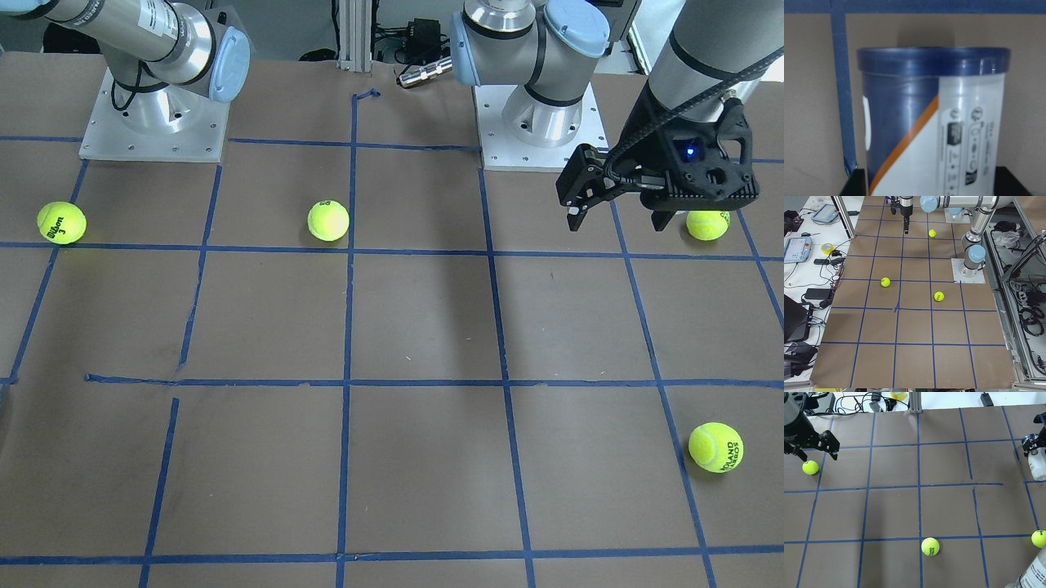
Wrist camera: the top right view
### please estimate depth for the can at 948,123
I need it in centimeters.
The can at 948,123 has a depth from the camera of 8.7 cm.

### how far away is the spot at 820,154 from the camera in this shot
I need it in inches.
The spot at 820,154 appears at a camera distance of 6.6 in.

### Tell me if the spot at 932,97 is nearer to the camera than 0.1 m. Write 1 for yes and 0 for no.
1

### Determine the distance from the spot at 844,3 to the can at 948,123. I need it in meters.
Taking depth into account, the spot at 844,3 and the can at 948,123 are 0.112 m apart.

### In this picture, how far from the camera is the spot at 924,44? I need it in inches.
From the viewpoint of this photo, the spot at 924,44 is 5.9 in away.

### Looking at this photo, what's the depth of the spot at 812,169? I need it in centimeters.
The spot at 812,169 lies at roughly 17.0 cm from the camera.

